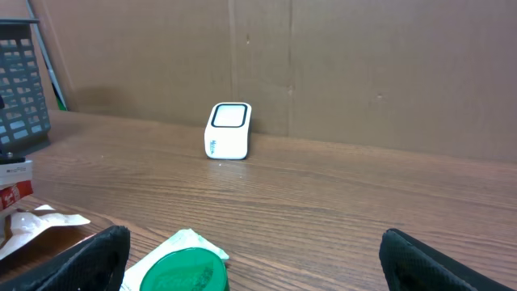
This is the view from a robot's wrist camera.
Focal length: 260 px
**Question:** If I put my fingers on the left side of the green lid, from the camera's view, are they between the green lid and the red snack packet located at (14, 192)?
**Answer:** yes

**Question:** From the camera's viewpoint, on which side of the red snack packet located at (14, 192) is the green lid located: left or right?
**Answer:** right

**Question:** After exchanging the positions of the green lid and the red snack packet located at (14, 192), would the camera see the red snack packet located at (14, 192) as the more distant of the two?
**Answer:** no

